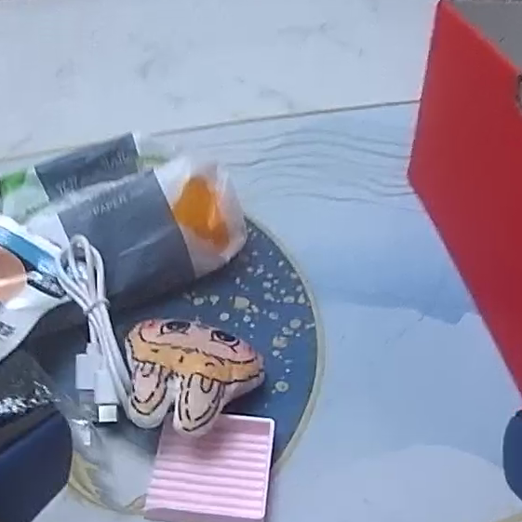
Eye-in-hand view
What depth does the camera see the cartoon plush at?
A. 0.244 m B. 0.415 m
A
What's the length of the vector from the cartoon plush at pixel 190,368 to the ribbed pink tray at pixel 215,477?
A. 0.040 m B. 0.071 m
A
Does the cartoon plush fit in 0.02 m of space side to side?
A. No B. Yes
A
